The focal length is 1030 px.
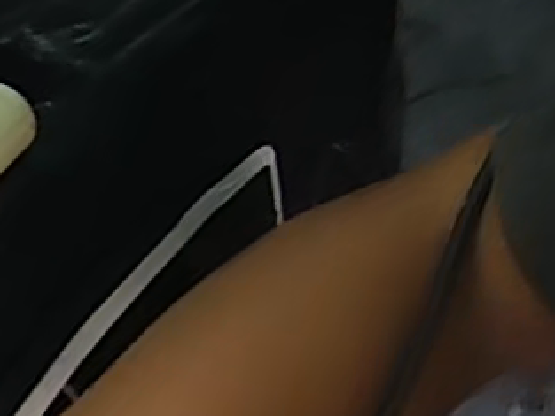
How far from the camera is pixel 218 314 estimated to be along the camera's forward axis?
37.3 centimetres

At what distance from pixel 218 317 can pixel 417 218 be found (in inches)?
3.26

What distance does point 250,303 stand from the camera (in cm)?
37.6

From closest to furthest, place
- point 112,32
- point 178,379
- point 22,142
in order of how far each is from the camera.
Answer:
point 178,379 < point 22,142 < point 112,32

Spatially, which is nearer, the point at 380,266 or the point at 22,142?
the point at 380,266

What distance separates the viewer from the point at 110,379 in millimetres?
358

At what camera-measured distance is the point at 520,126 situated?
0.36m

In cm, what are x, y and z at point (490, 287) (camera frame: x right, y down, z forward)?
(7.6, 2.8, 37.3)

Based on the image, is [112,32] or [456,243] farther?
[112,32]

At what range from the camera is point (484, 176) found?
1.215 ft

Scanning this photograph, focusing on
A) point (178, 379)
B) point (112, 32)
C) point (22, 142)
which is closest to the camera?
point (178, 379)

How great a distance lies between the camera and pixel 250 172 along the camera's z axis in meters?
1.00

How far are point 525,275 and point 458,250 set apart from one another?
25mm

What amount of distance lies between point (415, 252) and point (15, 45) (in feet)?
1.88

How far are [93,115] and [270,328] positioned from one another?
51.5 cm

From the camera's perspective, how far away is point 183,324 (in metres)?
0.37

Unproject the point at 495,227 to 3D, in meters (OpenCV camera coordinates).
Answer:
(0.077, 0.007, 0.368)

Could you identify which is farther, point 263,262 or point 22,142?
point 22,142

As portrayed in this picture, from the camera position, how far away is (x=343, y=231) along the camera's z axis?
390 millimetres

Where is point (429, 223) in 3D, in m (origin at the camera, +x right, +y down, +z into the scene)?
(0.056, 0.006, 0.384)

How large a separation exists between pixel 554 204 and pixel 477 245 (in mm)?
30

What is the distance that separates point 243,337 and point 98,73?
564mm

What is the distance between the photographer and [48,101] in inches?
31.35
